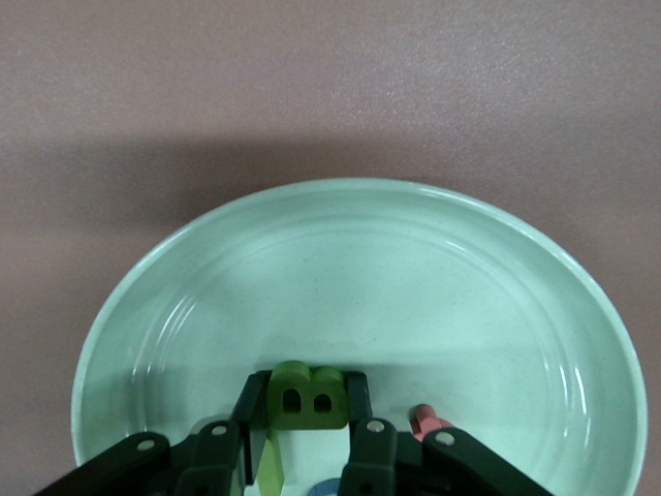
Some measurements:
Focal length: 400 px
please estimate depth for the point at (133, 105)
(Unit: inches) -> 5 in
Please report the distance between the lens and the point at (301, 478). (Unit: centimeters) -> 17 cm
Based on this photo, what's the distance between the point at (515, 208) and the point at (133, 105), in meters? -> 0.14 m
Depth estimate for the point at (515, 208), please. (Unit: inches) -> 5 in
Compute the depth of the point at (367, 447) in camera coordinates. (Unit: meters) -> 0.11 m
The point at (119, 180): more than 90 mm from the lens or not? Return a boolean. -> true
